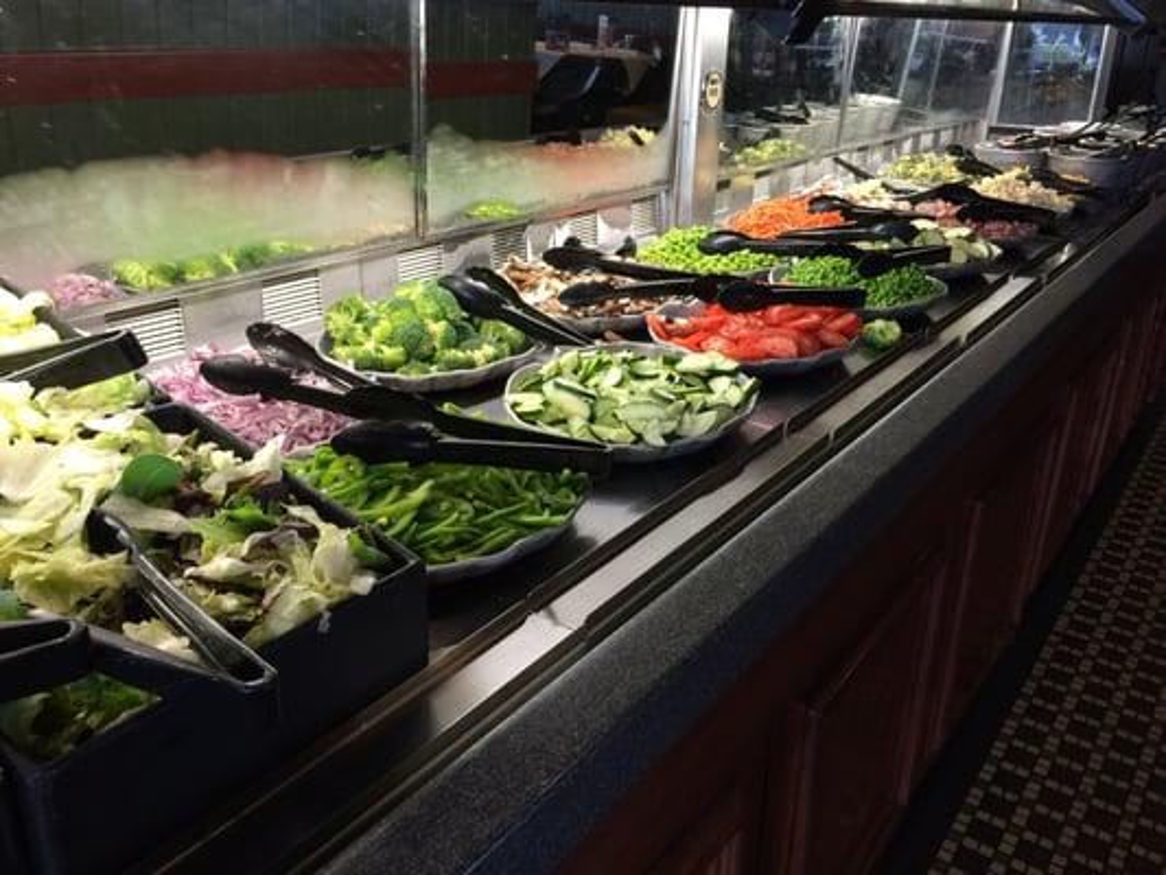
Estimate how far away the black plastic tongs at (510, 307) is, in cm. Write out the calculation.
Opposite edges: (438, 281), (592, 343)
Physical size ≈ 29.2 cm
Size in pixels = √((592 - 438)² + (343 - 281)²) = 166 px
Focal length ≈ 1070 px
Distance from the camera = focal length · physical size / size in pixels = 1070 · 29.2 / 166 = 188.2 cm
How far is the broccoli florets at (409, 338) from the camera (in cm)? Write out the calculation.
Opposite edges: (390, 338), (432, 338)
Physical size ≈ 6.8 cm
Size in pixels = 432 - 390 = 42 px
Distance from the camera = focal length · physical size / size in pixels = 1070 · 6.8 / 42 = 173.2 cm
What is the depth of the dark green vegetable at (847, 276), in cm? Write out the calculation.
Opposite edges: (774, 276), (940, 292)
Physical size ≈ 36.8 cm
Size in pixels = √((940 - 774)² + (292 - 276)²) = 167 px
Distance from the camera = focal length · physical size / size in pixels = 1070 · 36.8 / 167 = 235.8 cm
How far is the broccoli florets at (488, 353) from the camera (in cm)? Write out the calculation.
Opposite edges: (472, 358), (507, 346)
Physical size ≈ 6.1 cm
Size in pixels = √((507 - 472)² + (358 - 346)²) = 37 px
Distance from the camera = focal length · physical size / size in pixels = 1070 · 6.1 / 37 = 176.4 cm
